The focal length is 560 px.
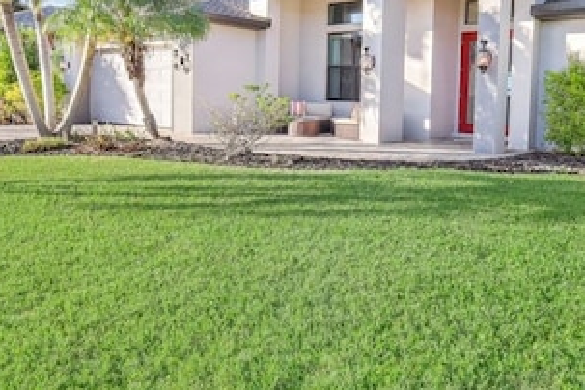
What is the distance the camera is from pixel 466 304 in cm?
402

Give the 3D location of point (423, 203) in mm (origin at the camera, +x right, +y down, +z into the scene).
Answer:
(1590, 99, 6576)

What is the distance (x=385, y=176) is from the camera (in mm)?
8275

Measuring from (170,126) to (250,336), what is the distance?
13918 millimetres

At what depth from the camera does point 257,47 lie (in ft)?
56.7

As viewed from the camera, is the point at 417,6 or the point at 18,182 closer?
the point at 18,182

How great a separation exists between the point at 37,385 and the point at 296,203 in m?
3.79

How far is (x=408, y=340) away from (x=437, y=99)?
11.5 m

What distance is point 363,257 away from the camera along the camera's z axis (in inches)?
195

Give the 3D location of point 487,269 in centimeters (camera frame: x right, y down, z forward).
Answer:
(163, 62, 455)

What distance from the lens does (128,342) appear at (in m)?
3.89

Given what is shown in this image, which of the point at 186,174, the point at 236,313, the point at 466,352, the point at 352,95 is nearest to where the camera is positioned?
the point at 466,352

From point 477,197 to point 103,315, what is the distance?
175 inches

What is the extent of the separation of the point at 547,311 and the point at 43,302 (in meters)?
3.65

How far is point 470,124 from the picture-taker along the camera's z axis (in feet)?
47.2

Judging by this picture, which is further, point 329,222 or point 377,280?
point 329,222

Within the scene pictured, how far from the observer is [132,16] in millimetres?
11742

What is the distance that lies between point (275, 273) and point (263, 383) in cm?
150

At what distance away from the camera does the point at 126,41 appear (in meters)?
12.2

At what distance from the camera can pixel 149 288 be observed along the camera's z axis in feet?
15.3

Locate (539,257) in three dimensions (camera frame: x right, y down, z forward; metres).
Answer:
(2.17, 0.55, 4.70)

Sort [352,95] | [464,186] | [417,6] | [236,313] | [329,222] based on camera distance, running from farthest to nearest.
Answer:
[352,95]
[417,6]
[464,186]
[329,222]
[236,313]

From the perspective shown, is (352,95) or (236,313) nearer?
(236,313)
